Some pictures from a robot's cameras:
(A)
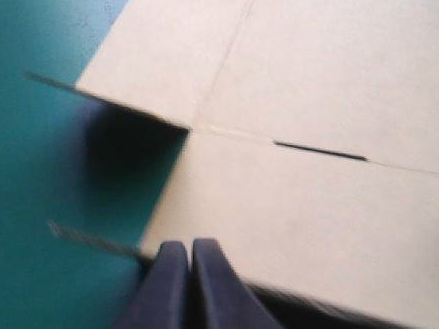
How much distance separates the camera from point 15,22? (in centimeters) Somewhere near 46.1 centimeters.
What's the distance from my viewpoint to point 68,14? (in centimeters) 46.4 centimeters, roughly.
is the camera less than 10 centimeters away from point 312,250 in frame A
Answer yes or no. no
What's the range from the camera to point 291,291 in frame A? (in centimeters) Point 291,291 in frame A sits about 27.1 centimeters away.
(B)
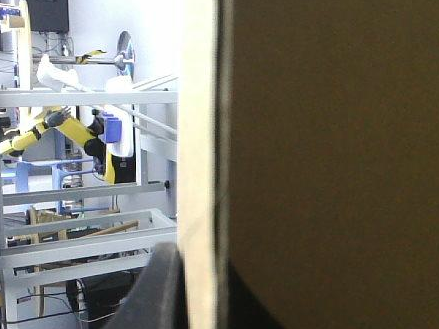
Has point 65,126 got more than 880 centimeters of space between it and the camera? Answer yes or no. no
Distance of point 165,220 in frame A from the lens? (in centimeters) It's roughly 30.5 centimeters from the lens.
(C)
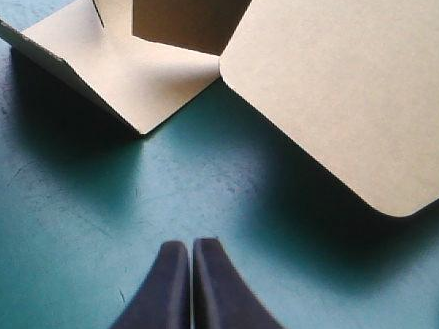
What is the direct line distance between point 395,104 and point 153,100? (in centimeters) Around 17.9 centimeters.
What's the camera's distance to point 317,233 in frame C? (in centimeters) Roughly 29.2 centimeters from the viewpoint.
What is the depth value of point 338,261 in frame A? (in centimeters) That's 28.2 centimeters.
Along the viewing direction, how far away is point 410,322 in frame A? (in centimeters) Its depth is about 25.9 centimeters.
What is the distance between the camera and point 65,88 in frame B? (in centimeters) It's 239.2 centimeters away.
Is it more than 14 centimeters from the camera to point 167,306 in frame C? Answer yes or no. no
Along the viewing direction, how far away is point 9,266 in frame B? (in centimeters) Somewhere near 181.4 centimeters.
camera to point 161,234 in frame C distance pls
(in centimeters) Point 161,234 in frame C sits about 29.3 centimeters away.
